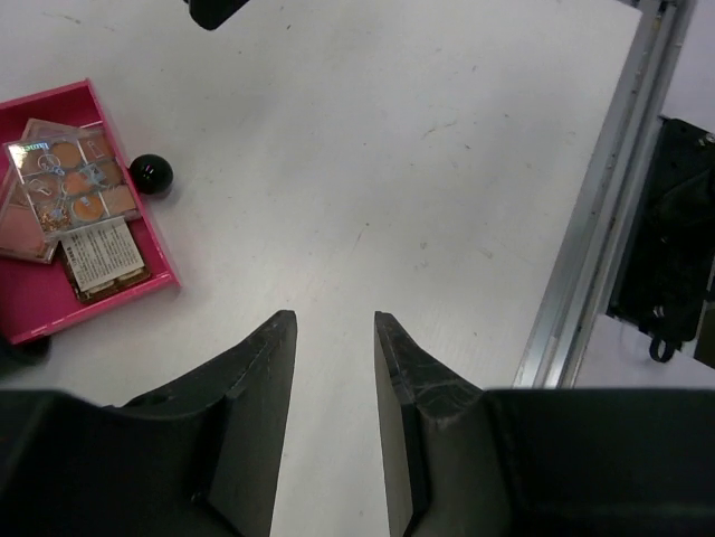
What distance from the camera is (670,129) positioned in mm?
395

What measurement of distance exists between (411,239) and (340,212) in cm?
6.2

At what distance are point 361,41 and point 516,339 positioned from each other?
294mm

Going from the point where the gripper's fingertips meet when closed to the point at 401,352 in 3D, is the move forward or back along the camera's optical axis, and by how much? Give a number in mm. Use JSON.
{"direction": "back", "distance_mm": 45}

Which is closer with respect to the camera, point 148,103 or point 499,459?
point 499,459

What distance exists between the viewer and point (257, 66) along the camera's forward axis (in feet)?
1.257

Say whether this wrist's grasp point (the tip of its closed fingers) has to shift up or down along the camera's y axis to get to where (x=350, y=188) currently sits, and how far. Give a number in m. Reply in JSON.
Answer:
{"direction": "up", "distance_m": 0.086}

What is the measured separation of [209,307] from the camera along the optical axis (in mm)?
329

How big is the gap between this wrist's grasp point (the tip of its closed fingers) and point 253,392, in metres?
0.059

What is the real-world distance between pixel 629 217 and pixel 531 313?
0.126 meters

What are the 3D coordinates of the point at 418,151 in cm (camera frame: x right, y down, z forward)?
(5.9, -10.4, 37.5)

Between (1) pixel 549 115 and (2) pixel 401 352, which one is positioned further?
(1) pixel 549 115

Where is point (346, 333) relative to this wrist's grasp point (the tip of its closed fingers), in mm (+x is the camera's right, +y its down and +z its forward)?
(4, 29, 183)

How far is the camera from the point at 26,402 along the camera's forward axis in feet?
0.113

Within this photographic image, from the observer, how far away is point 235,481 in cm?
8.1

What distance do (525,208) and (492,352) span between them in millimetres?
127

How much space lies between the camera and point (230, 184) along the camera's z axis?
35.5cm

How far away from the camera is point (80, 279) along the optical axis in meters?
0.304

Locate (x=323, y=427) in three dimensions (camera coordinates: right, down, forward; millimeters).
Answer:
(-18, 111, 315)

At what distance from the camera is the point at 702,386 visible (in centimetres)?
34.5

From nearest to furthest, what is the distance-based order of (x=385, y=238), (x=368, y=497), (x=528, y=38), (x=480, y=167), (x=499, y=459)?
(x=499, y=459) < (x=368, y=497) < (x=385, y=238) < (x=480, y=167) < (x=528, y=38)

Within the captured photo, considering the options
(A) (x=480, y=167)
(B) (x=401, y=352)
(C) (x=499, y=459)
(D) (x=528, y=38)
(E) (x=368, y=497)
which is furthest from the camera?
(D) (x=528, y=38)

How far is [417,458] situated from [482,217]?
325 mm

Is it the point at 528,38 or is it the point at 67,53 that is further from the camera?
the point at 528,38

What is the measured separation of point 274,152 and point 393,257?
0.132 m

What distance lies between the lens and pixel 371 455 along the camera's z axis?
0.313 m

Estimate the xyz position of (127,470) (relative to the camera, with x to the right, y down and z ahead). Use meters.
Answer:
(-0.025, 0.022, 0.049)
